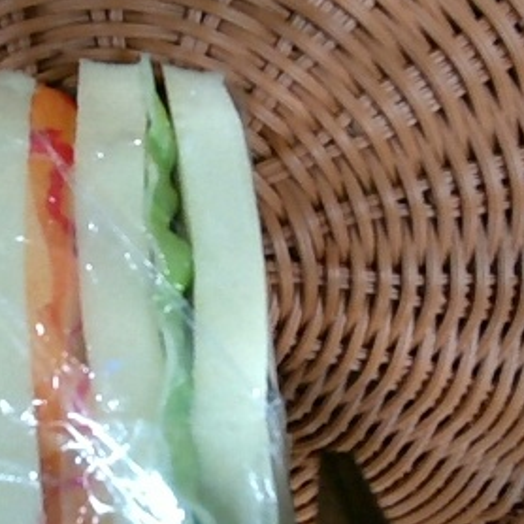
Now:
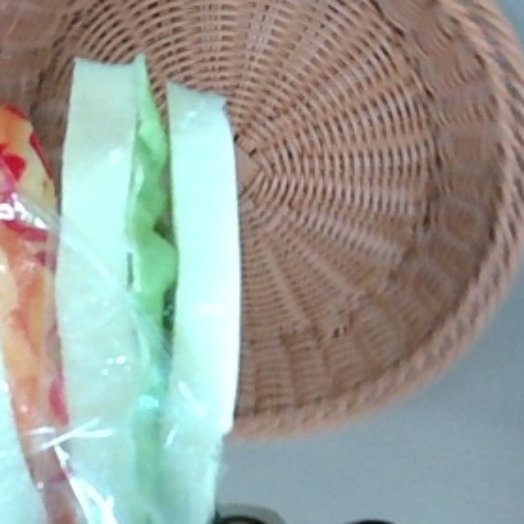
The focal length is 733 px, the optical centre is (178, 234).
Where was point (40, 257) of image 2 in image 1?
moved
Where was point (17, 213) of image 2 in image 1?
moved
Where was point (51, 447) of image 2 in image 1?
moved
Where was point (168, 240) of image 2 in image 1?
moved
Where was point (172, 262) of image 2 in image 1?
moved
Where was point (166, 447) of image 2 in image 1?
moved
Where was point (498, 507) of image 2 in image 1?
out of view
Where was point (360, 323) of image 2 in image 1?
out of view
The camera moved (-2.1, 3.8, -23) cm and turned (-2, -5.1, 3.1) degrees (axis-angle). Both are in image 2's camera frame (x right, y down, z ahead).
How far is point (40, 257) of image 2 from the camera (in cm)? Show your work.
In image 1: it moved, so can't triangulate
Depth ≈ 11.6 cm
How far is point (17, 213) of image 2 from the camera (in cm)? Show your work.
In image 1: it moved, so can't triangulate
Depth ≈ 11.7 cm
